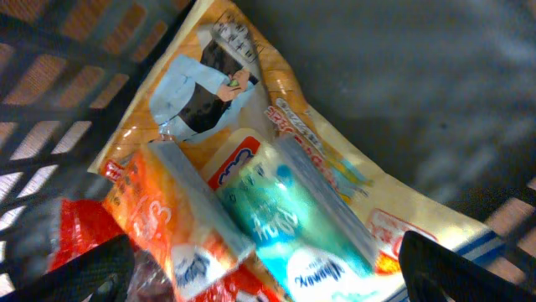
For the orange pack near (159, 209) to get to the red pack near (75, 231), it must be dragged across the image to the left.
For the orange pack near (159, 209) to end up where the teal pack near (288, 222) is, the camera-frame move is 2.4 inches to the right, 0.2 inches down and 0.0 inches back.
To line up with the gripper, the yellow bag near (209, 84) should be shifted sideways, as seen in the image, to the right.
